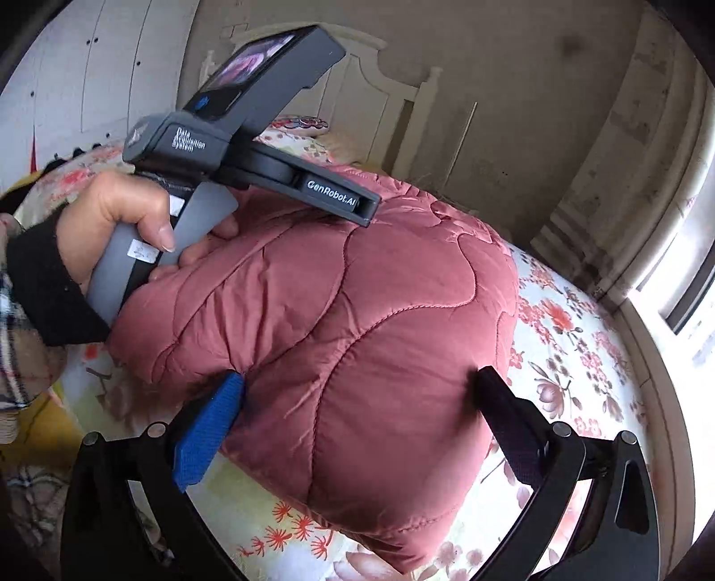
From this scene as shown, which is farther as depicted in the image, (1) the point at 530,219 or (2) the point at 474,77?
(1) the point at 530,219

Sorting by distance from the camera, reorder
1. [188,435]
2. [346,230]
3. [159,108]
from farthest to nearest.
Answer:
[159,108]
[346,230]
[188,435]

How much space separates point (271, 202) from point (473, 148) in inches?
45.18

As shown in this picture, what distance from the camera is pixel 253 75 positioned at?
90mm

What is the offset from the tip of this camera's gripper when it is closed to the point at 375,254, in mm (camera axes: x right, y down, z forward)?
(8, -58, 14)

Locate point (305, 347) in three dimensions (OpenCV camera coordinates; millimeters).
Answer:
(-22, 22, 112)

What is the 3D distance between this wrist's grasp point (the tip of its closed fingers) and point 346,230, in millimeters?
78

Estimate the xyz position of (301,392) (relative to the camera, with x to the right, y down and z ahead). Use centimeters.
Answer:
(-2.2, 3.8, 10.1)

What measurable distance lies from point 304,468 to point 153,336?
0.303 ft

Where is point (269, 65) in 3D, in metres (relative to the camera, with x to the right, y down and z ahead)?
(-0.042, -0.107, 0.090)

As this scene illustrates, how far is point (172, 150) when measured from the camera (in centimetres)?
8.1

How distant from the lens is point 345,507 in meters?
0.080

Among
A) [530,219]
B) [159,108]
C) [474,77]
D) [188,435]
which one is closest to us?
[188,435]

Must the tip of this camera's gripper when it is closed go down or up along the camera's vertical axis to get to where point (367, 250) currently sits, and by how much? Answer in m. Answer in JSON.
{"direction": "up", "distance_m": 0.060}

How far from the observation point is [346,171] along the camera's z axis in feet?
0.861

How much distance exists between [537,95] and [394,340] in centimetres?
127.9

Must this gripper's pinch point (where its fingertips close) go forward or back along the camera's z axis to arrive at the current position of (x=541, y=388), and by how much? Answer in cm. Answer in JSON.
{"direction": "forward", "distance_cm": 10.3}

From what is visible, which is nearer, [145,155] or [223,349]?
[145,155]

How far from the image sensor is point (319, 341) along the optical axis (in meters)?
0.113

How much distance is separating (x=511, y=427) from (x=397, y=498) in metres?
0.048

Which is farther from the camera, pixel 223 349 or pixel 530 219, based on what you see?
pixel 530 219

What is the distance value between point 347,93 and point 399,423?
1.359 m

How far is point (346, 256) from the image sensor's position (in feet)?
0.460

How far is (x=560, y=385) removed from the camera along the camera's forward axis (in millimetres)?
242

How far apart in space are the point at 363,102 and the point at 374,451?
52.37 inches

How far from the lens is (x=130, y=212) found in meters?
0.084

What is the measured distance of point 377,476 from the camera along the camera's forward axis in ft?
0.274
